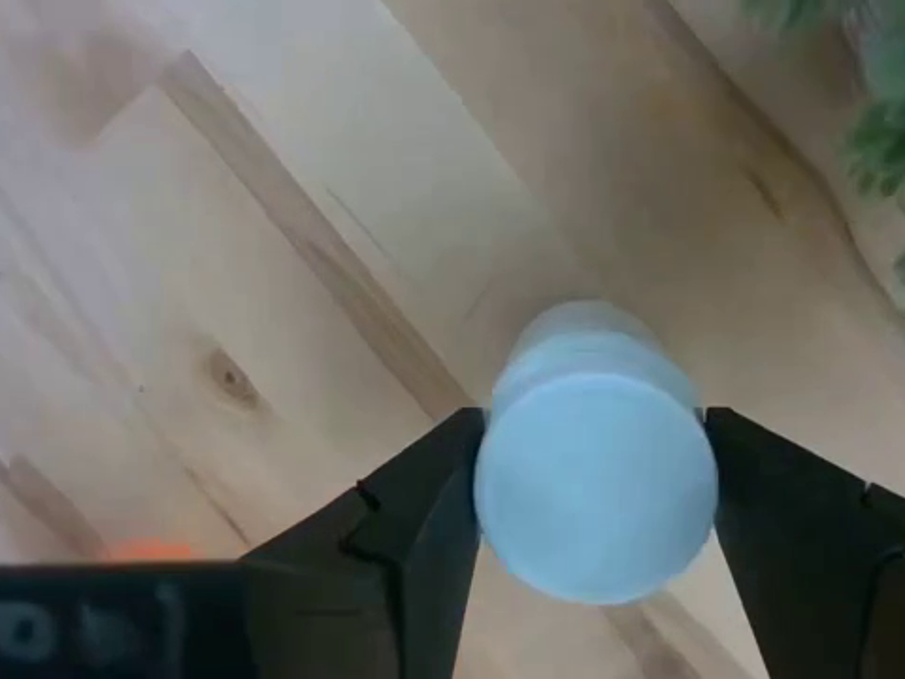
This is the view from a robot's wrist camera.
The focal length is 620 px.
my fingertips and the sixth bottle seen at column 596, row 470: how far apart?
1.6 centimeters
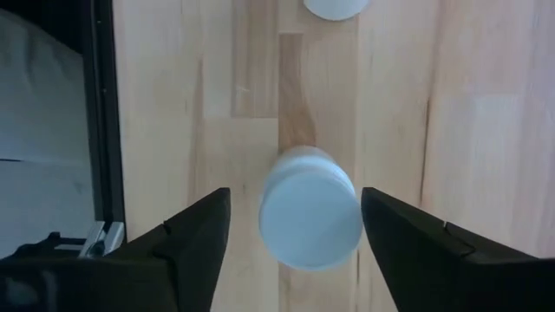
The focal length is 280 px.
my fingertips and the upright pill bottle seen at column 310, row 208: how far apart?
0.9 centimeters
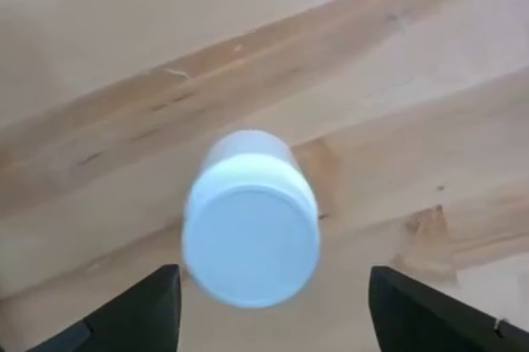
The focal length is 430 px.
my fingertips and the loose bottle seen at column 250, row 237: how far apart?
1.5 centimeters
